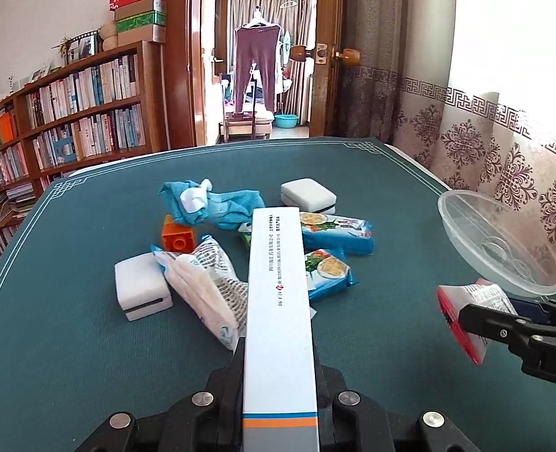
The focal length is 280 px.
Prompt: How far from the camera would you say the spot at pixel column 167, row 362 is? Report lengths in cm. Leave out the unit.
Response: 17.8

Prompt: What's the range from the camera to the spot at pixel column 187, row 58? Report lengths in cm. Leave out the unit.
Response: 114.1

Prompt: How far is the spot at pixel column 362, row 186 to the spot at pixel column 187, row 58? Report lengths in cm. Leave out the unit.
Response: 119.7

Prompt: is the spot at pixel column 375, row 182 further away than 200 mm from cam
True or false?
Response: true

